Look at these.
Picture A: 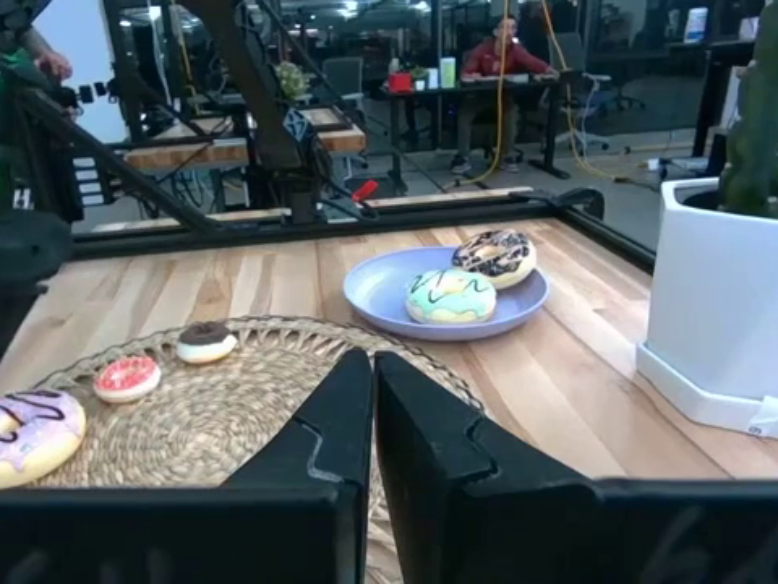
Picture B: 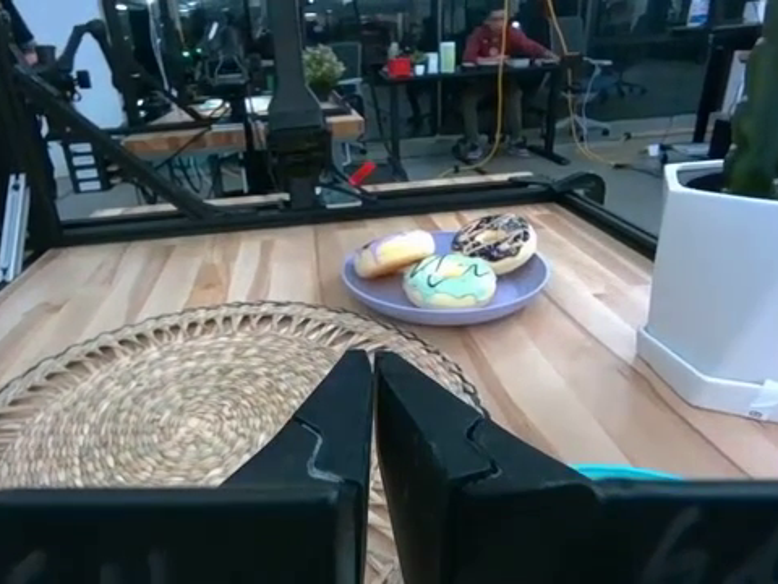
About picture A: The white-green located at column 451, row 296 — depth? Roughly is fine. 47 cm.
